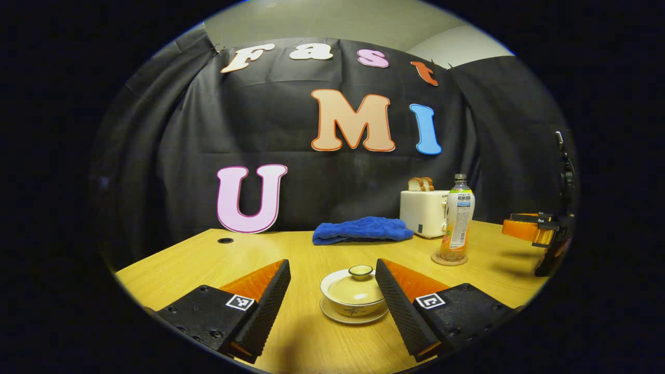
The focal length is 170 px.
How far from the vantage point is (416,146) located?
0.684 meters

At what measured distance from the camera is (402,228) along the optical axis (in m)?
0.509

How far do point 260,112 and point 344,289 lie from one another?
0.750 metres

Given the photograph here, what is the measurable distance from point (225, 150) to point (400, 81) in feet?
3.162

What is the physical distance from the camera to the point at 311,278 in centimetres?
26.6

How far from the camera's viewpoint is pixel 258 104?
1.964ft

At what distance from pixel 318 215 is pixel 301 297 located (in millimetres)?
463

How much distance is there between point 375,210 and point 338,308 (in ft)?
1.912

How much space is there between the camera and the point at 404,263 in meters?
0.299

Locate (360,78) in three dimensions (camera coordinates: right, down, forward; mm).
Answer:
(148, -663, 677)

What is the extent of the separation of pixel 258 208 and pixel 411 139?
0.756m

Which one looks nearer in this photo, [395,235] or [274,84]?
[395,235]

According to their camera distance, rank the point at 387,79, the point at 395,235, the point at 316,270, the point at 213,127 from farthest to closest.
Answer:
the point at 387,79, the point at 213,127, the point at 395,235, the point at 316,270

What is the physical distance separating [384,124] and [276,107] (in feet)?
1.594

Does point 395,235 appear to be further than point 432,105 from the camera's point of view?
No

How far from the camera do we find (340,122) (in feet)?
2.134

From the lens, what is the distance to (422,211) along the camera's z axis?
47.0 cm

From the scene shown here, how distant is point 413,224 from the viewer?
516 millimetres

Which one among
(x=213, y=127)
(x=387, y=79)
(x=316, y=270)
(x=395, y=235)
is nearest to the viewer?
(x=316, y=270)

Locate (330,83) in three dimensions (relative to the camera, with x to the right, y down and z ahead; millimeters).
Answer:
(-9, -594, 657)

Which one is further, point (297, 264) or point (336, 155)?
point (336, 155)

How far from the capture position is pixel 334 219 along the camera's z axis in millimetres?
672

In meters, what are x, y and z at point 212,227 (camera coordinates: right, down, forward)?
(-0.496, 0.174, 0.544)
